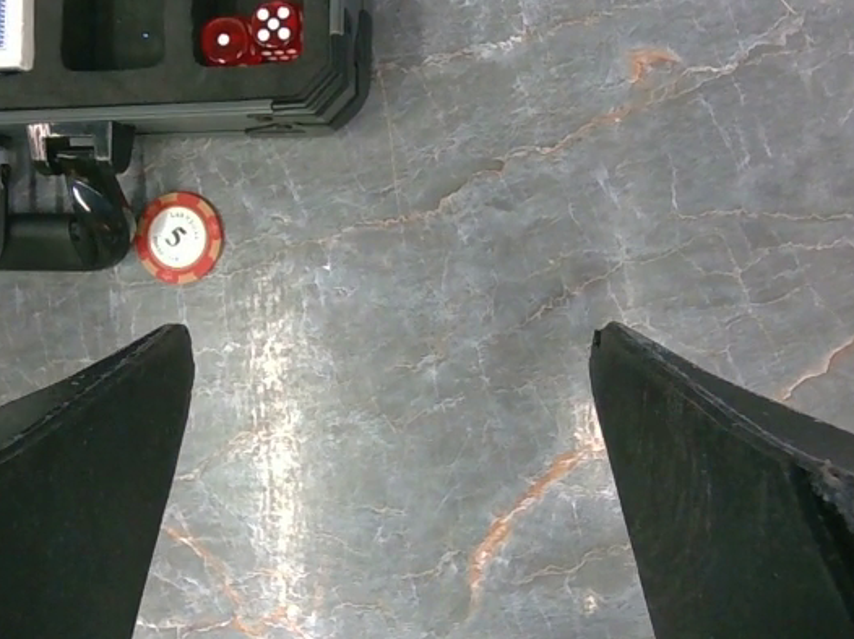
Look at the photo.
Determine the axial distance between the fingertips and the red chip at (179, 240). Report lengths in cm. Only counting the approach direction, the red chip at (179, 240) is forward of the fingertip plane by 11.6 centimeters.
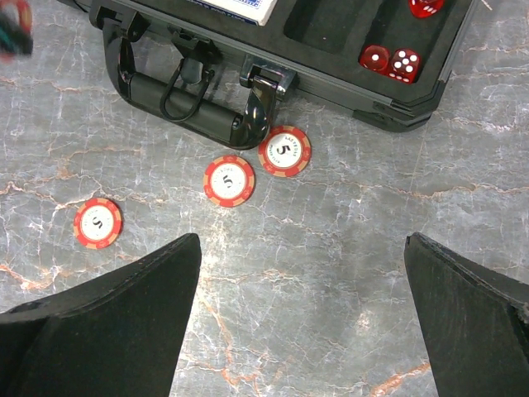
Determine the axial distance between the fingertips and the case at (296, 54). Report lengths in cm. Only counting the approach direction, the case at (296, 54) is forward of the fingertip plane by 13.2 centimeters.
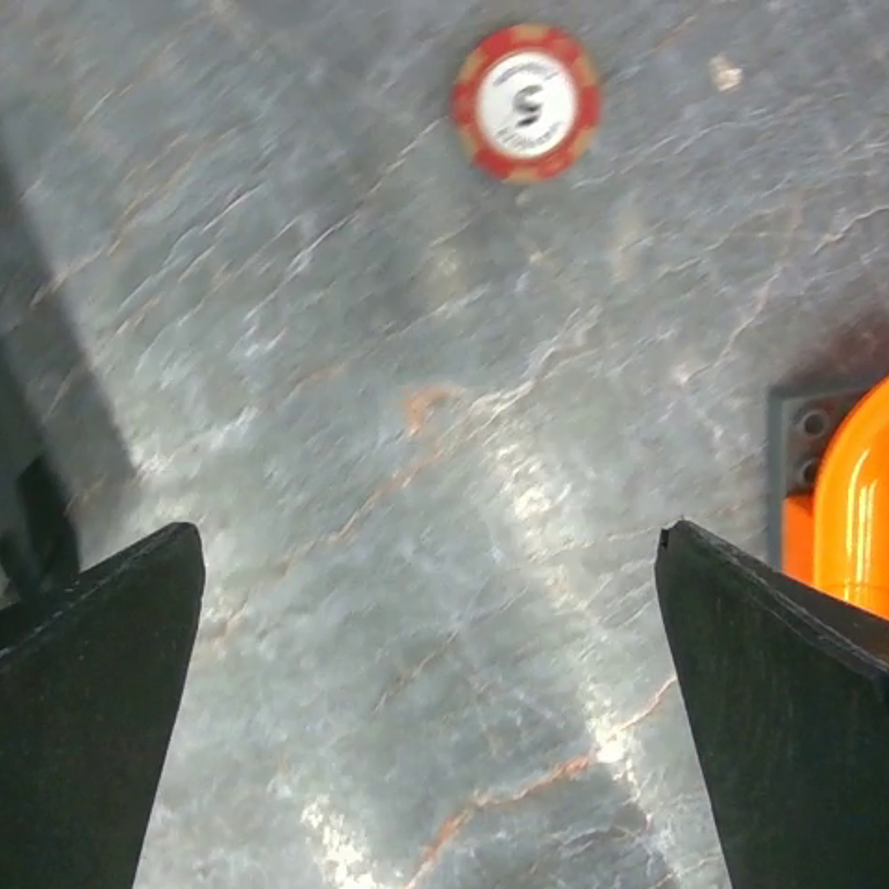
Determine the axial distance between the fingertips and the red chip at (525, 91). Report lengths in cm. Only counting the approach direction, the red chip at (525, 91) is forward of the fingertip plane by 12.8 centimeters.
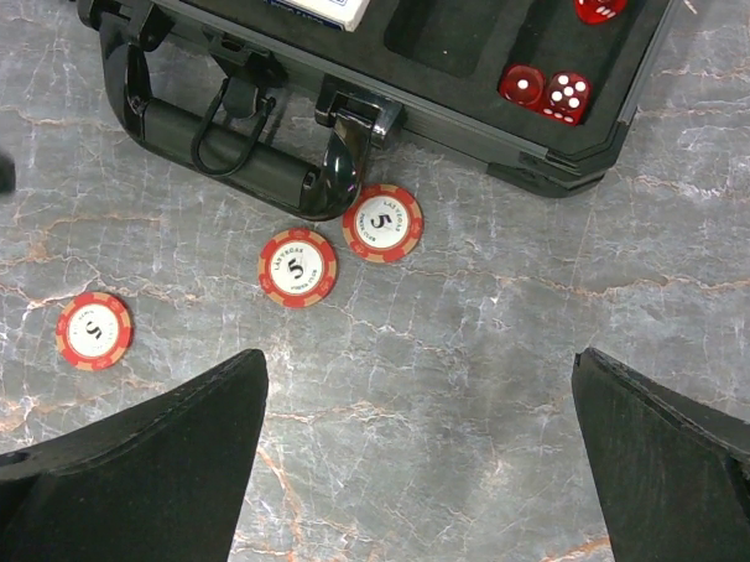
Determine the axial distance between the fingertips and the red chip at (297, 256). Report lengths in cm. Only counting the approach direction, the red chip at (297, 256) is forward of the fingertip plane by 10.3 centimeters.
